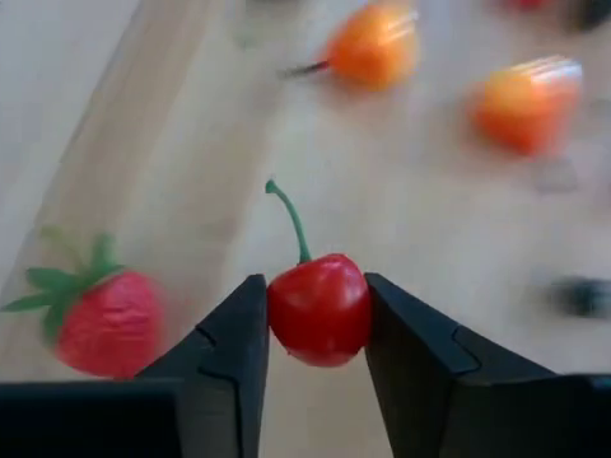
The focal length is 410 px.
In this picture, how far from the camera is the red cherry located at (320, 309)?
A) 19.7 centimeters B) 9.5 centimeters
B
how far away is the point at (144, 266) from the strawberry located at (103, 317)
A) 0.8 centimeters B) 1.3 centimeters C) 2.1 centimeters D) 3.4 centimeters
D
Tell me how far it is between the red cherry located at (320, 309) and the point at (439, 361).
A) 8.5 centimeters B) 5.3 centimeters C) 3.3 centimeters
C
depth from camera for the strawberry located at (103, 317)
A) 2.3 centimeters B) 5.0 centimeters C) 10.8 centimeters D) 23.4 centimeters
C
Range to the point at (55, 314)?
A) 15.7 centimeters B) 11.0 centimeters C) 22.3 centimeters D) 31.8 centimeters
B
